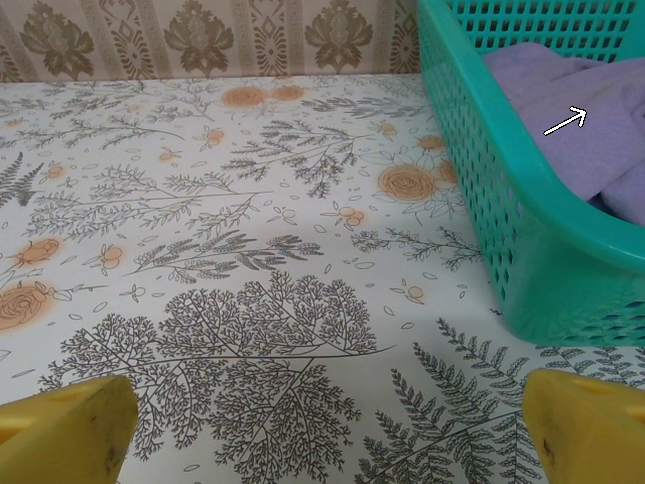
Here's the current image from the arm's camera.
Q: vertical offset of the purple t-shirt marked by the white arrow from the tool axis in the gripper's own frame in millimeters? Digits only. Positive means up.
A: +49
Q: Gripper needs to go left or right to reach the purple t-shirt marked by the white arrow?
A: right
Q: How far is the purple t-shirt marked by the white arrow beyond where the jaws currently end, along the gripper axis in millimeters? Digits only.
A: 120
